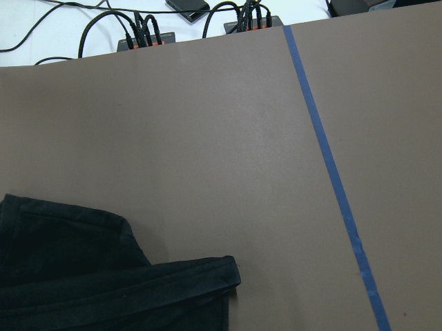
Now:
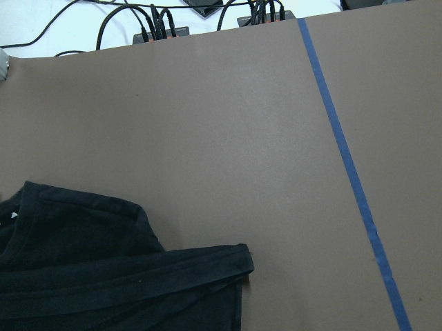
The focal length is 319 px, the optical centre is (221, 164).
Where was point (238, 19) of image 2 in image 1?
[225, 25]
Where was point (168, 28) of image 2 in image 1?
[153, 34]
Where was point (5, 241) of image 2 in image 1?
out of view
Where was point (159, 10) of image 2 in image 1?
[144, 16]
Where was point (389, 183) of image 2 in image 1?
[374, 194]
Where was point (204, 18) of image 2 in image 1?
[191, 23]
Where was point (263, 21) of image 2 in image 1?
[249, 27]
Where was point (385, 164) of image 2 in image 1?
[371, 175]
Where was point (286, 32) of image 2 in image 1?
[272, 39]
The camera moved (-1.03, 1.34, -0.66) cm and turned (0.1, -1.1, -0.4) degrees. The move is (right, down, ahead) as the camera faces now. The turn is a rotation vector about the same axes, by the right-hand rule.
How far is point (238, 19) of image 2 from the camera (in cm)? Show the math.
Same point in image 1: (225, 25)
Lens distortion: small
With the camera's turn undone = (225, 25) rotated by (-0.1, 1.1, 0.4) degrees = (232, 26)
Parallax in y = 26 - 19 = 7 px, too small to triangulate
Estimated depth ≈ 53.8 cm
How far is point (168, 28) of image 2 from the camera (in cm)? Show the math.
Same point in image 1: (153, 34)
Lens distortion: small
With the camera's turn undone = (153, 34) rotated by (-0.1, 1.1, 0.4) degrees = (160, 35)
Parallax in x = 160 - 168 = -8 px, too small to triangulate
Estimated depth ≈ 50.4 cm
